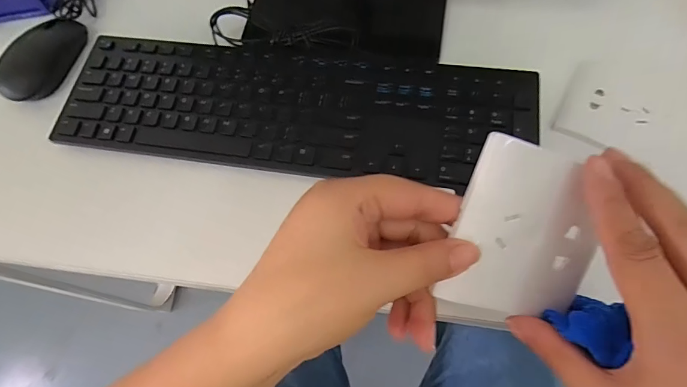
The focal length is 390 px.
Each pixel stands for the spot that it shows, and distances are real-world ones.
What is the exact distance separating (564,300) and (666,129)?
22.4 centimetres

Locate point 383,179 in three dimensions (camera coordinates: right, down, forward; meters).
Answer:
(0.019, -0.007, 0.189)

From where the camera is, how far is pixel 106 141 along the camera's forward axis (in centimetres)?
35.1

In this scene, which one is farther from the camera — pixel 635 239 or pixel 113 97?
pixel 113 97

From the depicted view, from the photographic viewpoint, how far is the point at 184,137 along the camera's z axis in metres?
0.344

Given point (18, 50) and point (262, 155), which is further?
point (18, 50)

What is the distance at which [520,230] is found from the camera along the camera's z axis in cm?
19.2

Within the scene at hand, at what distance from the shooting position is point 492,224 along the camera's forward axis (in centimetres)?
19.1

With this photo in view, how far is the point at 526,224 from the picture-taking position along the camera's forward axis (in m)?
0.192

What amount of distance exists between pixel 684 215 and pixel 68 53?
517 millimetres

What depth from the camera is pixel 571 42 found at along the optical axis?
38.1 centimetres

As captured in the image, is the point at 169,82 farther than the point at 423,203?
Yes

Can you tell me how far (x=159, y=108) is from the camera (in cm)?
35.8

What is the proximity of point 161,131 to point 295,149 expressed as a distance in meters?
0.127

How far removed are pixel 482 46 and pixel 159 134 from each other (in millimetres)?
320

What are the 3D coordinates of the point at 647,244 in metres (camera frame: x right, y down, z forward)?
(0.126, 0.021, 0.162)

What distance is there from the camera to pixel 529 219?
192mm

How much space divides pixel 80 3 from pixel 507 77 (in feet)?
1.513

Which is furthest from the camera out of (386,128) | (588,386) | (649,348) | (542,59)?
(542,59)

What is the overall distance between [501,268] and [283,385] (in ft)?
1.171

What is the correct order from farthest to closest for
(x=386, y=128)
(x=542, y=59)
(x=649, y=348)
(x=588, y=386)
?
(x=542, y=59) → (x=386, y=128) → (x=588, y=386) → (x=649, y=348)

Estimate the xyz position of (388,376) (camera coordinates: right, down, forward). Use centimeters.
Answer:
(9.3, 38.0, 80.4)

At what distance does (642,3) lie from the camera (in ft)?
1.289
